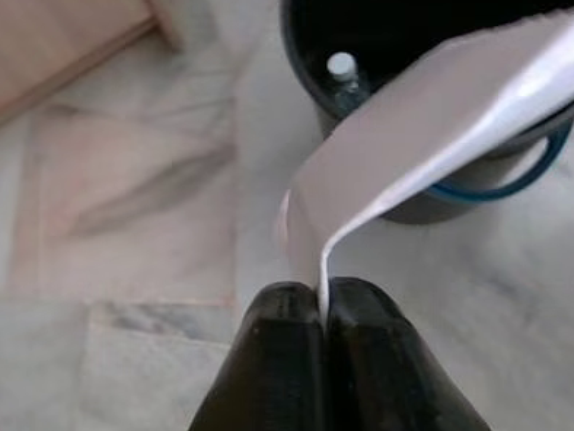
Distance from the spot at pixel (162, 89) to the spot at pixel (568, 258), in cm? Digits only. 60
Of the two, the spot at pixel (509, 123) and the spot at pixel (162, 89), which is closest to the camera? spot at pixel (509, 123)
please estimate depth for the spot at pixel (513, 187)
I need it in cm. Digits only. 58
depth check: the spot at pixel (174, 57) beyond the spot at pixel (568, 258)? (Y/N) Y
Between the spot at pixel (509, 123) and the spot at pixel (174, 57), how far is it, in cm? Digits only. 85
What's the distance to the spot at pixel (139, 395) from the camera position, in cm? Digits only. 73
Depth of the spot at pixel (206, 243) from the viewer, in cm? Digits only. 79
